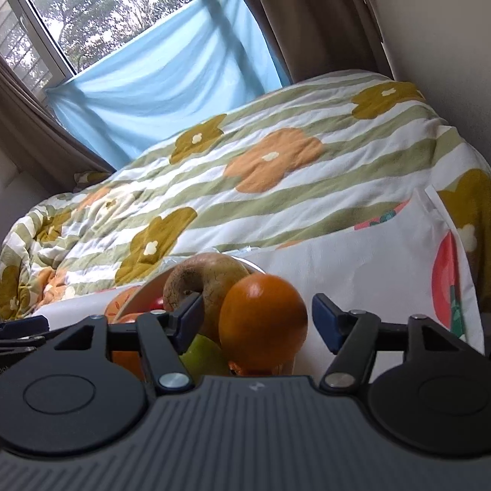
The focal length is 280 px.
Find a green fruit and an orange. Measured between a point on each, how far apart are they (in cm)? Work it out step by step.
Green fruit: pixel (205, 358), depth ≈ 12.8 cm
Orange: pixel (263, 311), depth ≈ 12.9 cm
Offset across the image ≈ 3.9 cm
Depth offset = 12.9 - 12.8 = 0.1 cm
Distance = sqrt(offset across the image^2 + depth offset^2) = sqrt(3.9^2 + 0.1^2) = 3.9 cm
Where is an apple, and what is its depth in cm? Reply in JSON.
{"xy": [207, 273], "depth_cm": 19.9}
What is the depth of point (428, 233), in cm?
18.9
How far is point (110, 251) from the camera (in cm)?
85.6
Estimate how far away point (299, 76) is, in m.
1.17
